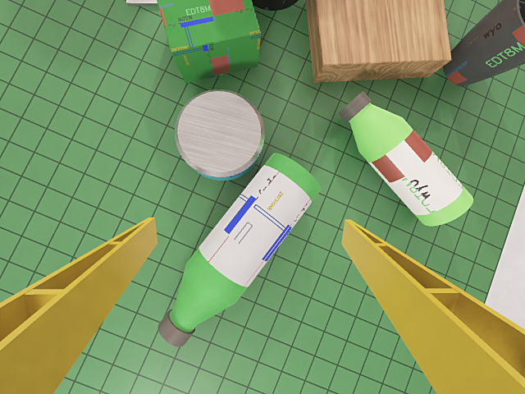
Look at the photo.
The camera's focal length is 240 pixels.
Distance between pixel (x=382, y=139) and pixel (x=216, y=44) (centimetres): 17.5
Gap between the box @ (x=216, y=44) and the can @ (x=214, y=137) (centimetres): 2.9
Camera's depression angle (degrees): 84
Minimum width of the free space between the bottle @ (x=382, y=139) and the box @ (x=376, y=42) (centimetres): 2.7
